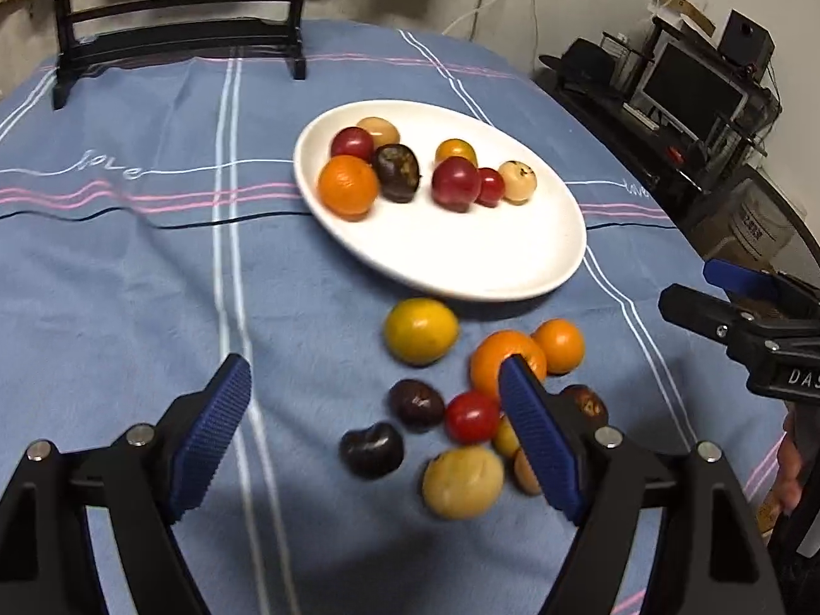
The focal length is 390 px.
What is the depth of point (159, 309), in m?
0.203
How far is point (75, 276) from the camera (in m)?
0.203
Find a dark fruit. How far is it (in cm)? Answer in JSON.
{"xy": [374, 450], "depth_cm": 16.5}
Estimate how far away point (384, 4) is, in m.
1.039
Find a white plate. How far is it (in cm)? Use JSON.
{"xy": [483, 254], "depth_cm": 29.8}
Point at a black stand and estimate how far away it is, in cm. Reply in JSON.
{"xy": [248, 31], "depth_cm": 46.4}
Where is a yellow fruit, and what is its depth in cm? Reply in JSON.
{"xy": [420, 328], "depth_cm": 20.7}
